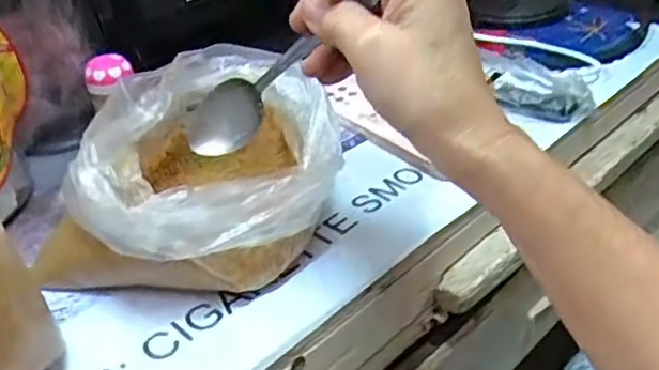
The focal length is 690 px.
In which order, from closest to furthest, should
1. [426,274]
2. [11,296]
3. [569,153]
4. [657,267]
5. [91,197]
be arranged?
[657,267], [11,296], [91,197], [426,274], [569,153]

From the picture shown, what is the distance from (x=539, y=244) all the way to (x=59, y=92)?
1.350ft

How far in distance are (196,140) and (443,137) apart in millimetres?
189

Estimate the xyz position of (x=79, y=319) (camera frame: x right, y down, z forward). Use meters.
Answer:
(-0.144, 0.077, 0.398)

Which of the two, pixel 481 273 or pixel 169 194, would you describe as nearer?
pixel 169 194

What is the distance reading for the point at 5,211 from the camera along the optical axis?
476 millimetres

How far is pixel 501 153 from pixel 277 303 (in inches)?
6.47

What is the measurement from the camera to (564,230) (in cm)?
30.2

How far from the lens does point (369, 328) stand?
43.0 centimetres

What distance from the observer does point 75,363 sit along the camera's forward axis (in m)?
0.37

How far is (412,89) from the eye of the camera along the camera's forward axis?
303 millimetres

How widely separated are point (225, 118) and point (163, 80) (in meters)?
0.05

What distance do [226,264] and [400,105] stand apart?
143 mm

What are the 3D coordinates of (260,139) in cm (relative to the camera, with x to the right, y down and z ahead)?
(-4.8, -3.1, 47.6)

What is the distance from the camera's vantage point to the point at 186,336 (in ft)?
1.25

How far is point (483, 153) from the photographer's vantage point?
11.81 inches

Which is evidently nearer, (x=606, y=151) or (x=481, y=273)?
(x=481, y=273)

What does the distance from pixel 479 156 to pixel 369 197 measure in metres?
0.18

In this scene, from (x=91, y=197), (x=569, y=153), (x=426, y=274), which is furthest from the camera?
(x=569, y=153)

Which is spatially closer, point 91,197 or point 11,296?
point 11,296

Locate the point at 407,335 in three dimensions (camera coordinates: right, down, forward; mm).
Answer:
(52, 101, 462)

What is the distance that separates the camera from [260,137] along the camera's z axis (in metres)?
0.48

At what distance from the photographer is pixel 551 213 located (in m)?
0.30
